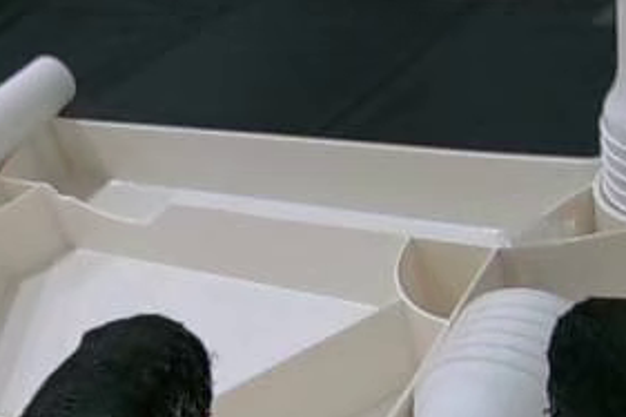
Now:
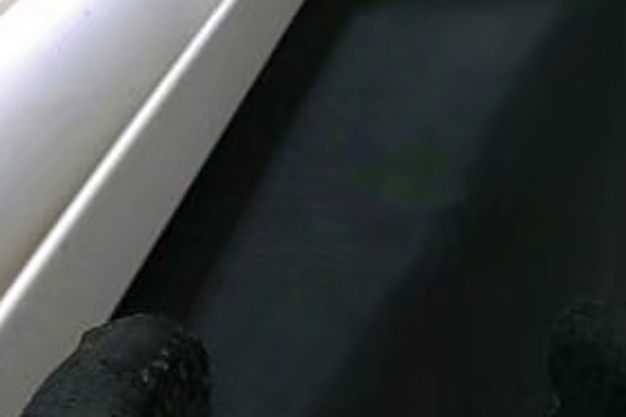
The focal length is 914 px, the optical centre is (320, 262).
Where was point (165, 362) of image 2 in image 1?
on the gripper
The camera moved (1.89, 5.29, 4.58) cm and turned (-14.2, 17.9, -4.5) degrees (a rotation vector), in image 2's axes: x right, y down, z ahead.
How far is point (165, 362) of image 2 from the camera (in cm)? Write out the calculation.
Match in image 1: it moves with the camera, so can't triangulate
Depth by eye: about 8.5 cm
